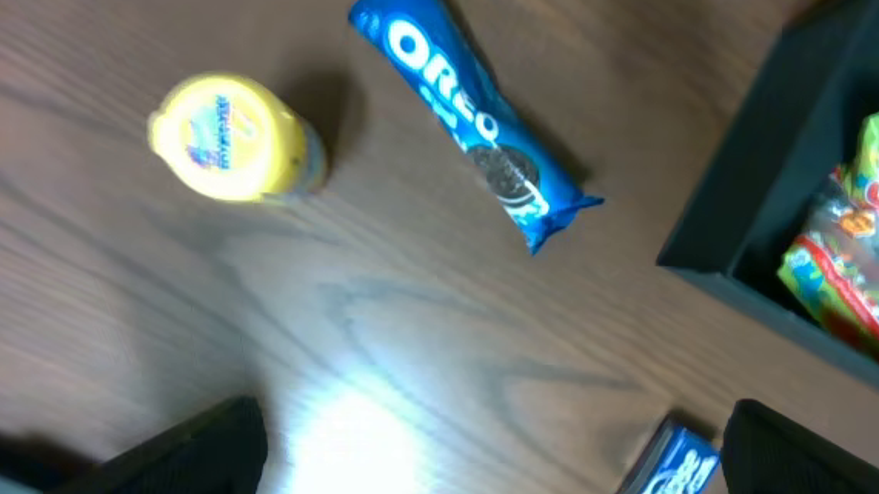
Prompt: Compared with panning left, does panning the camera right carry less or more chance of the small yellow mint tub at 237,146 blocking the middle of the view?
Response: less

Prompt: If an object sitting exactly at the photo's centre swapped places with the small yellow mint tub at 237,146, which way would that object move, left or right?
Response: left

